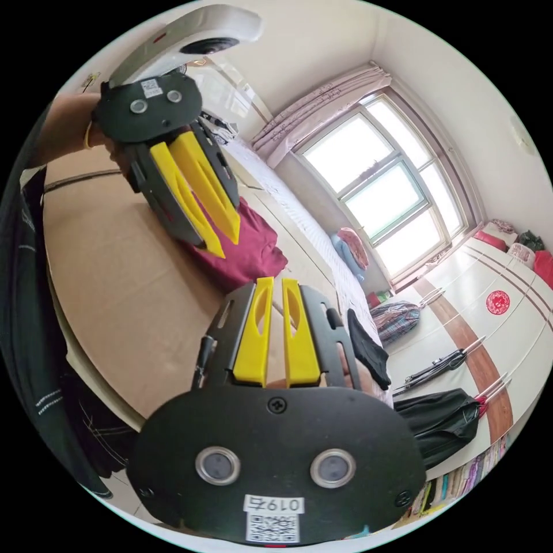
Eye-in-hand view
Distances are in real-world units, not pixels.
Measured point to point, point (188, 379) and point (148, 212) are thirty-two centimetres apart.
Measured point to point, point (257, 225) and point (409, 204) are four hundred centimetres apart.
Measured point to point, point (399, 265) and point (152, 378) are four hundred thirty-one centimetres apart.
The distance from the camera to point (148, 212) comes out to twenty-five centimetres.
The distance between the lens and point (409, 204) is two hundred sixty-six centimetres.
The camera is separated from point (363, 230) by three hundred six centimetres.
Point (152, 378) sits thirteen centimetres from the camera.
